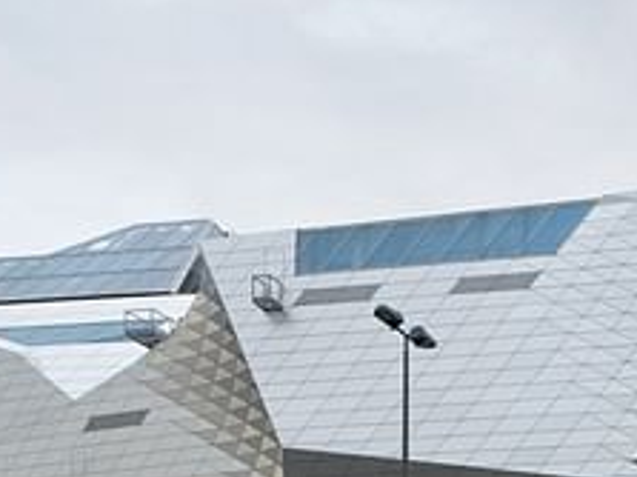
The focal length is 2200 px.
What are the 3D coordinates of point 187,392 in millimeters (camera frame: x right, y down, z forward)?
(-4455, 5228, 74230)

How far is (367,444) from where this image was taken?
2493 inches

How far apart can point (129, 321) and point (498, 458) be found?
2027 cm

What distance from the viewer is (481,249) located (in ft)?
226

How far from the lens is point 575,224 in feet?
224

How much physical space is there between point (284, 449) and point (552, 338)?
8.67m

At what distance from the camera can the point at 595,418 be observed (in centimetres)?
6212

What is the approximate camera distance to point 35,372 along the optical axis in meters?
78.2

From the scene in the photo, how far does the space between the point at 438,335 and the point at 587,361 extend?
16.4ft

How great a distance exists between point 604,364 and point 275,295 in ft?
38.1

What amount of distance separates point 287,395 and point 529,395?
750 centimetres

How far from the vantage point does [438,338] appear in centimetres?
6632

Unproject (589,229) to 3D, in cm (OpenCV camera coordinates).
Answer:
(835, -25, 6801)

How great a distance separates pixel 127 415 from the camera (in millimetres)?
75186

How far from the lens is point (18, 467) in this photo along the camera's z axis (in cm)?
7635

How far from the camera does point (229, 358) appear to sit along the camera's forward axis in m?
72.6

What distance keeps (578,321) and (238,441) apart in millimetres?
13175

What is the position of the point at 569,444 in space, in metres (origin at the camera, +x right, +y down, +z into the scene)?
(7.06, 5.78, 61.75)
